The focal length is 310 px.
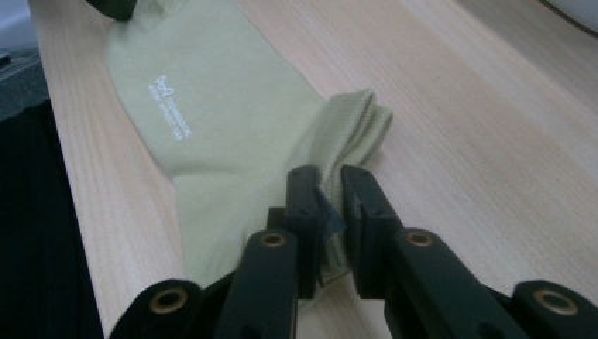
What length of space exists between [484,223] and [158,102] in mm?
158

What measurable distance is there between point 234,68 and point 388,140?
0.285ft

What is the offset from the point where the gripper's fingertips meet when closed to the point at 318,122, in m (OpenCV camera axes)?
(-0.001, -0.026, 0.014)

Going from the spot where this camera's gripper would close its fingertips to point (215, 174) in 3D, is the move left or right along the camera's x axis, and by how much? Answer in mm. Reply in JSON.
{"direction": "left", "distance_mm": 46}

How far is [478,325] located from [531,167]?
108 millimetres

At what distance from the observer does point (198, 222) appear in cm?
12.9

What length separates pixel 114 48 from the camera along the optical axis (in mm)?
175

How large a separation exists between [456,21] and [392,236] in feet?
0.462

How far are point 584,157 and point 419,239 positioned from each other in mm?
109

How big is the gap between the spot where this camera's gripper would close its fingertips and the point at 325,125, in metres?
0.024

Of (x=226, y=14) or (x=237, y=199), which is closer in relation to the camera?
(x=237, y=199)

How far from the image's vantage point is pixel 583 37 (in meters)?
0.144

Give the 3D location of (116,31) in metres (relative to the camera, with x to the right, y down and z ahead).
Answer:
(-0.108, -0.081, 0.180)

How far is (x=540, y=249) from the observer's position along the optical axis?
0.366 feet

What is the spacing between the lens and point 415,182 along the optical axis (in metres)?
0.126

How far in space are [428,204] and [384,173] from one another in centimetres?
2.1

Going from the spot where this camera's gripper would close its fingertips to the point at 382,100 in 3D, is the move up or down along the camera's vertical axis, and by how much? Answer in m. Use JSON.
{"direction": "up", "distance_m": 0.038}

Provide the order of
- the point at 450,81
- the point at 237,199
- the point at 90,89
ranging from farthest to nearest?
the point at 90,89 → the point at 450,81 → the point at 237,199

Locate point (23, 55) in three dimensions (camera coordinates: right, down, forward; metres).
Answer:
(-0.975, -0.402, 1.081)

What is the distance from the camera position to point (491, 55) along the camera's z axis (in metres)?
0.146

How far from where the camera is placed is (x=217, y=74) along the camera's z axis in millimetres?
160

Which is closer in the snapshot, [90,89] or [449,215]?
[449,215]

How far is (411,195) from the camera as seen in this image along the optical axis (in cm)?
12.4

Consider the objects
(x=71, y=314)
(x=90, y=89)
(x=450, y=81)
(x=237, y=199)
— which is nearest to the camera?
(x=237, y=199)

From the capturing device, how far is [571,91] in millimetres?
134

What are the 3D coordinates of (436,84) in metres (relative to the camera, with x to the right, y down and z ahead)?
(0.065, -0.040, 0.143)
